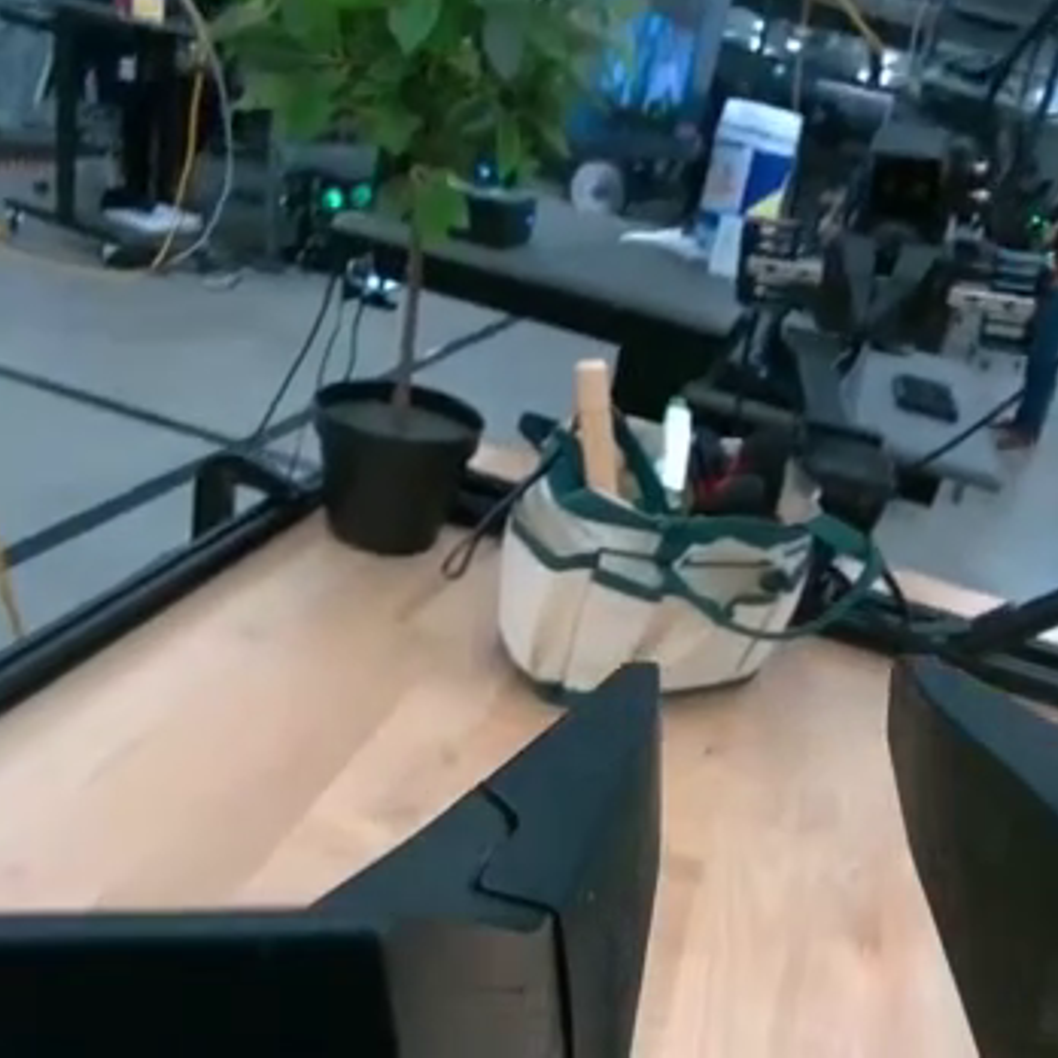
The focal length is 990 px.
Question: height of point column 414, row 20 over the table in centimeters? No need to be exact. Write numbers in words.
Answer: thirty-four centimetres

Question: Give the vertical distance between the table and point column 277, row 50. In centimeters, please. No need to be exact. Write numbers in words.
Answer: thirty-one centimetres

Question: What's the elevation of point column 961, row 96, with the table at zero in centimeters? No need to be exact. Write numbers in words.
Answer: thirty-eight centimetres

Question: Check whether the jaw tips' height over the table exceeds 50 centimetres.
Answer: no

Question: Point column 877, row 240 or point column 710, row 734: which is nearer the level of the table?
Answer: point column 710, row 734

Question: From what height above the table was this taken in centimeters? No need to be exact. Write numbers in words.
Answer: thirty-five centimetres

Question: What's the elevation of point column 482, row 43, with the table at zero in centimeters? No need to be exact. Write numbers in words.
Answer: thirty-four centimetres

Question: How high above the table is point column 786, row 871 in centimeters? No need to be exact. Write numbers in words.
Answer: zero centimetres

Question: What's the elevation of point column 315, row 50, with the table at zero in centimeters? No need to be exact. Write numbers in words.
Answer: thirty-two centimetres

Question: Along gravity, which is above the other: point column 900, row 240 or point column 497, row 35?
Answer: point column 497, row 35

